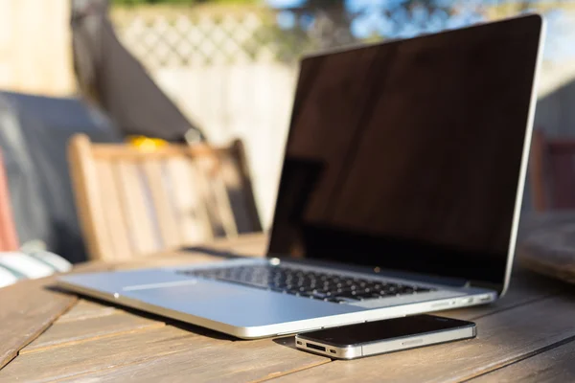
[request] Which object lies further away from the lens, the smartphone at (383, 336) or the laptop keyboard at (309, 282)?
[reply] the laptop keyboard
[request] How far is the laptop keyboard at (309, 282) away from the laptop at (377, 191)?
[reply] ~17.7 cm
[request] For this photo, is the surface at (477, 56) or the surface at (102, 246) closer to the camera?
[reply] the surface at (477, 56)
